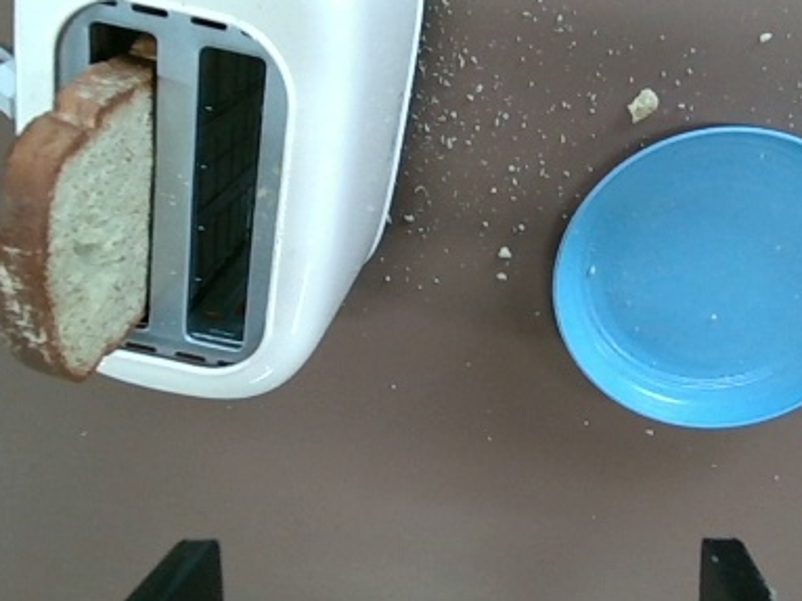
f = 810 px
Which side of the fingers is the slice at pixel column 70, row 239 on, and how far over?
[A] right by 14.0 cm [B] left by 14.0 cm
[B]
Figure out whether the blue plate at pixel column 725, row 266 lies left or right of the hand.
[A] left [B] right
[B]
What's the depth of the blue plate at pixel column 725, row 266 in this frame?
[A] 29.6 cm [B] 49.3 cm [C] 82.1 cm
[B]
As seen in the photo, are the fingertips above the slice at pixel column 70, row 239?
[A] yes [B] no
[B]
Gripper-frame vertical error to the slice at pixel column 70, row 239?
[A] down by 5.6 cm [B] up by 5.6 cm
[B]
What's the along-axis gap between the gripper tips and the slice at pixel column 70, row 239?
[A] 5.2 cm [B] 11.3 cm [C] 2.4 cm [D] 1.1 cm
[B]
